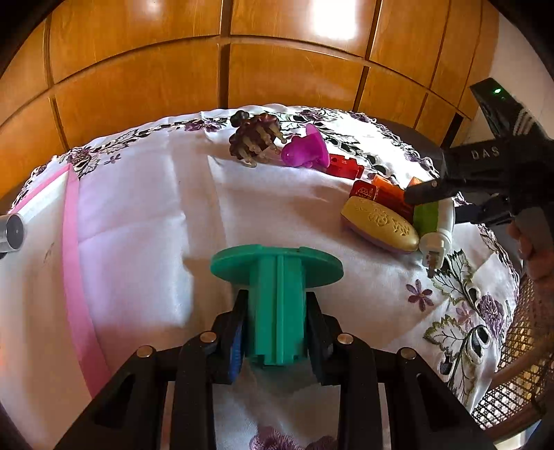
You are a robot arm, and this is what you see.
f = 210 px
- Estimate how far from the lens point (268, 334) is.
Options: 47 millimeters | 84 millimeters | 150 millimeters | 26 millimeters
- 84 millimeters
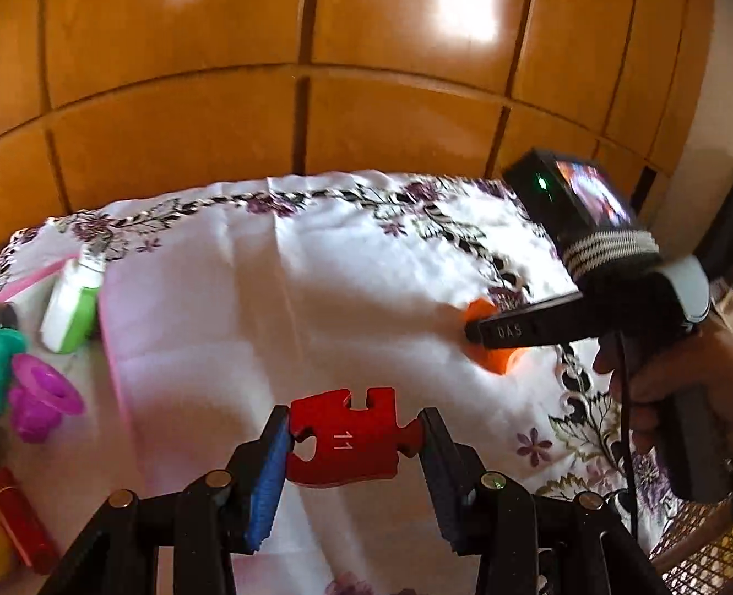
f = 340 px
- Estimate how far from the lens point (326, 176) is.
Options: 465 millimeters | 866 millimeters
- 465 millimeters
